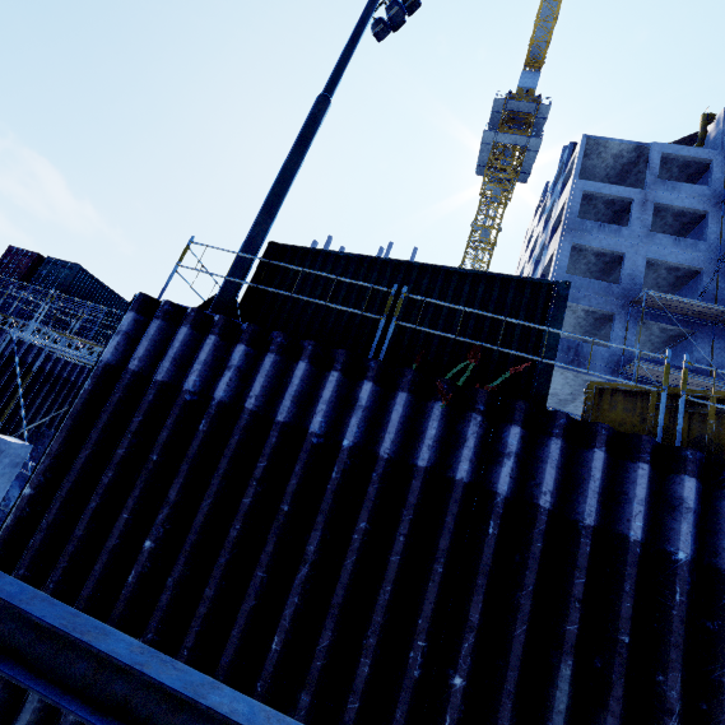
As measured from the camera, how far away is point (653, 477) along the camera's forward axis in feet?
16.3

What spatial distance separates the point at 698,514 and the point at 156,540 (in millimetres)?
6601

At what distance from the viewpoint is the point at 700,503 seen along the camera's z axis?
15.9 feet

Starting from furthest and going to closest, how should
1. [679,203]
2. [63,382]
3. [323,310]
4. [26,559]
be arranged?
[679,203] → [63,382] → [323,310] → [26,559]

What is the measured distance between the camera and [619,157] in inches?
1080

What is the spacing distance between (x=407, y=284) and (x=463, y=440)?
139 inches

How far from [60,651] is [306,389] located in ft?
11.9

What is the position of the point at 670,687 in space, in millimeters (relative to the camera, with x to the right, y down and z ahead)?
(3126, 3301, 4193)

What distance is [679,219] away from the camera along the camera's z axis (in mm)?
25654

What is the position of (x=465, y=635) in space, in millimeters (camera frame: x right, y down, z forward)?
(1131, 3006, 4514)

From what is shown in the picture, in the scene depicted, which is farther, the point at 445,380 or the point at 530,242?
the point at 530,242

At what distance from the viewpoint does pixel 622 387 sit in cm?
763

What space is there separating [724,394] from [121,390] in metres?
9.50

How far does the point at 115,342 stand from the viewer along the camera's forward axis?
6.28m

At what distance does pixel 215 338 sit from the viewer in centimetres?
614

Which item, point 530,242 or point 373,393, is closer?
point 373,393

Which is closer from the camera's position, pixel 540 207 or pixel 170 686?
pixel 170 686

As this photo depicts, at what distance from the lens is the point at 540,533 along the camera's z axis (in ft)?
15.7

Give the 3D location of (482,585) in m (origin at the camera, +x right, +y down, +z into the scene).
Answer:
(1.36, 2.54, 4.66)

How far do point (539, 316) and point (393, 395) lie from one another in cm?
308

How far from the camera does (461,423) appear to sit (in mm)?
5416

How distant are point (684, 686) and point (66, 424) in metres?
8.17

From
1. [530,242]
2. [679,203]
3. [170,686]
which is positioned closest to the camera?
[170,686]
